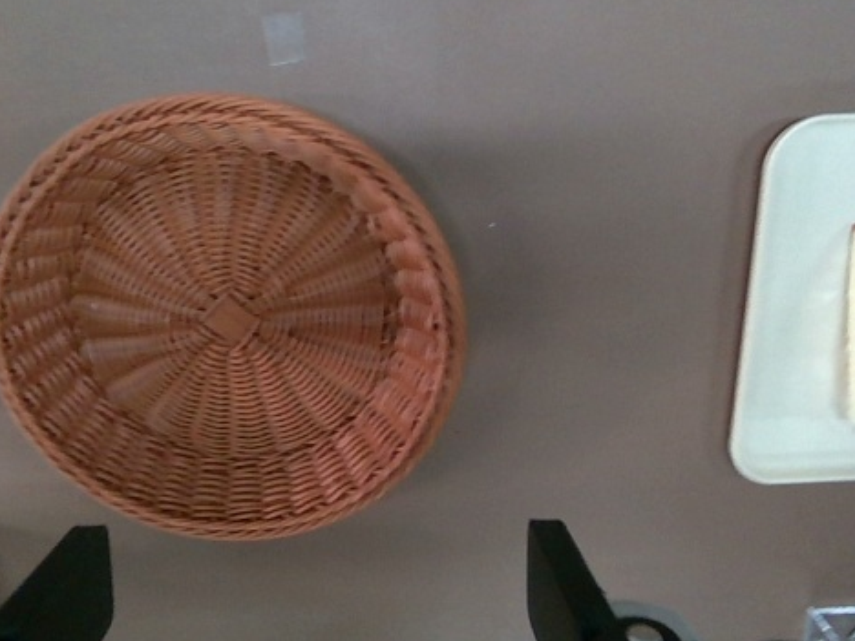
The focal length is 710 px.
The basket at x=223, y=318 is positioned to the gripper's left.
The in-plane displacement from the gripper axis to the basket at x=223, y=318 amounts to 8.3 cm left and 3.1 cm down.
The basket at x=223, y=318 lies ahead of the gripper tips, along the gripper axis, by 31.6 cm.
